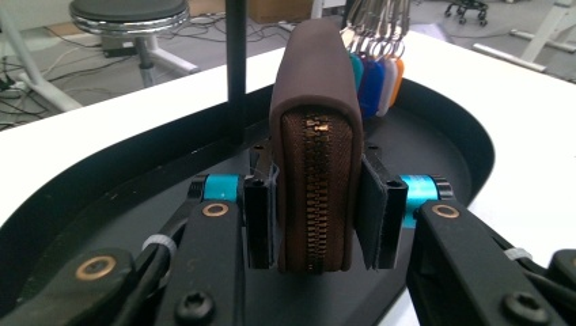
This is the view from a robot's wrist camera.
**Question:** Is the camera closer to the surface at (516,23) than to the brown leather zip-around wallet near (313,136)? Answer yes or no.
**Answer:** no

**Question:** Is the camera closer to the surface at (438,269) than to the surface at (215,148)? Answer yes or no.
**Answer:** yes

**Question:** Is the camera closer to the surface at (428,222) than to the surface at (200,156)? Answer yes or no.
**Answer:** yes

**Question:** Is the camera closer to the surface at (381,295) than to the surface at (552,171)? Answer yes or no.
**Answer:** yes

**Question:** I'm wondering how far the brown leather zip-around wallet near (313,136) is from the surface at (552,171). Give it in centimeters.
**Answer:** 24.1 cm

